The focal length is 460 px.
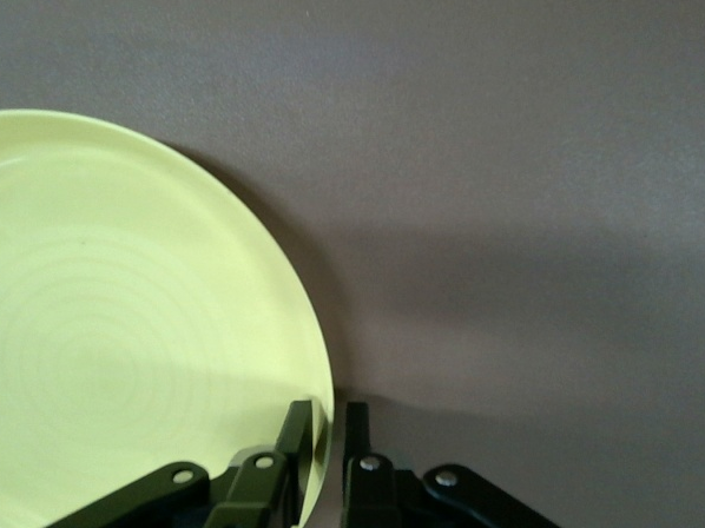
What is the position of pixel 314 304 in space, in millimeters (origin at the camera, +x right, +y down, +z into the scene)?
(-13, 14, 161)

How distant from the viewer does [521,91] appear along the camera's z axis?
5.67 inches

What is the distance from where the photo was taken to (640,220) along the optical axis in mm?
147

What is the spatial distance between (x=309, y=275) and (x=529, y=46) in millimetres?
103

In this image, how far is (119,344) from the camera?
16.6 centimetres

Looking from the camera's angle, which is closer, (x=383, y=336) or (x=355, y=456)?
(x=355, y=456)

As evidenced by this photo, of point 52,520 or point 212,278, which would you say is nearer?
point 212,278

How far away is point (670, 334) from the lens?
15.3 centimetres

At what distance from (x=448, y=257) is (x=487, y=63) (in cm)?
6.3

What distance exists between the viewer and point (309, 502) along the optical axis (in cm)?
15.3

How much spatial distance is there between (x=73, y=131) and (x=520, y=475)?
19.2 centimetres

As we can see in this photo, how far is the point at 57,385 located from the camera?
0.171 metres

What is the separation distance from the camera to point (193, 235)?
153mm

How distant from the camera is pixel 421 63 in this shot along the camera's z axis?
0.476 feet

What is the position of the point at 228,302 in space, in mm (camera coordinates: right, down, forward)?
(-43, 13, 158)

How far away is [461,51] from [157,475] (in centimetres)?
14.8

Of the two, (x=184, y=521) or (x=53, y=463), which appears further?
(x=53, y=463)

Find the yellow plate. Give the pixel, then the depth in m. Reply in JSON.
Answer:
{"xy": [124, 335], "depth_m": 0.165}
